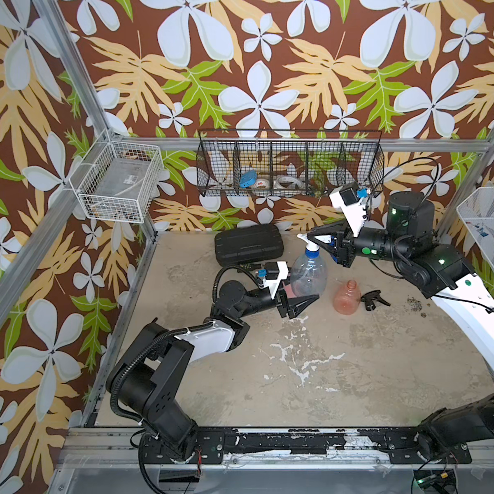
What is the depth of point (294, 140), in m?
0.933
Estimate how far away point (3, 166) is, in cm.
59.2
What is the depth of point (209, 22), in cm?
72.2
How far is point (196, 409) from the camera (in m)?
0.814
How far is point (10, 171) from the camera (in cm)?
60.7
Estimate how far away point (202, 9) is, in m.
0.703
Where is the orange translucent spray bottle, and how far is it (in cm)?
(346, 298), 102.1 cm
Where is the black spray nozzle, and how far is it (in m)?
(370, 298), 1.028 m
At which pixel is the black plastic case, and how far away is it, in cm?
(251, 245), 110.7 cm
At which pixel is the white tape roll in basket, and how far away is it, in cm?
(284, 182), 99.6 cm
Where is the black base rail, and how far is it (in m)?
(206, 448), 0.749 m
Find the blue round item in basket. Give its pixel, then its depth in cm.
(248, 179), 95.9 cm
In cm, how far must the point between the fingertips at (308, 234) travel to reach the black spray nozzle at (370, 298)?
50.5
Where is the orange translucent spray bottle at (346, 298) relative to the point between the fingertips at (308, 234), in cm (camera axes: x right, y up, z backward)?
16.6, -17.9, -39.4
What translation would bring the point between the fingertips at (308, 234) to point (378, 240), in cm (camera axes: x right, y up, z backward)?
11.8, -1.8, 8.3
